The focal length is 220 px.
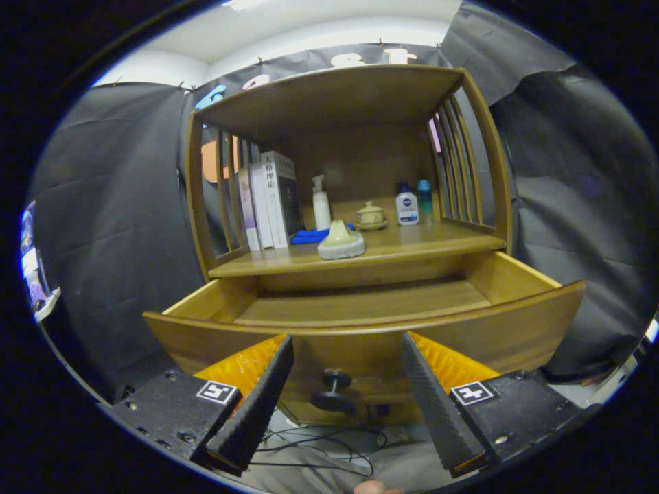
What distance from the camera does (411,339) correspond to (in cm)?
12.1

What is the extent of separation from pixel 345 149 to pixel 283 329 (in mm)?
618

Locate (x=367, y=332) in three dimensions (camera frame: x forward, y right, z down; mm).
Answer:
(141, 25, 68)

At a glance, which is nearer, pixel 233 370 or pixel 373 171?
pixel 233 370

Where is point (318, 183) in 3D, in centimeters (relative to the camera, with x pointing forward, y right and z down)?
(62.5, -3.6, -21.3)

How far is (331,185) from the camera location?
0.644m

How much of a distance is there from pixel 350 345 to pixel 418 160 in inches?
24.76

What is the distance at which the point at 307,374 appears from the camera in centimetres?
15.7

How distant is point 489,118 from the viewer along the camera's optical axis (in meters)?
0.230

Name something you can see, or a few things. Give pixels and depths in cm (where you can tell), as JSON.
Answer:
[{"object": "knob", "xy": [333, 390]}, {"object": "drawer", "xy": [360, 309], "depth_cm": 39.2}, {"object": "worktop", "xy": [428, 241]}]

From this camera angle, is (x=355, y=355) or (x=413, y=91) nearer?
(x=355, y=355)

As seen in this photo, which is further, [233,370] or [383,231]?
[383,231]

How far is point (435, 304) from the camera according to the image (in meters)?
0.342

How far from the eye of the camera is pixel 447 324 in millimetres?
130

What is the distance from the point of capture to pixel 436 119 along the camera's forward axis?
44.3 cm

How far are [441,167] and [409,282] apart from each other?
0.391 meters

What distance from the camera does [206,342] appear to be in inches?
6.69

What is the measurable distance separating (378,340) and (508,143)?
1.163 m
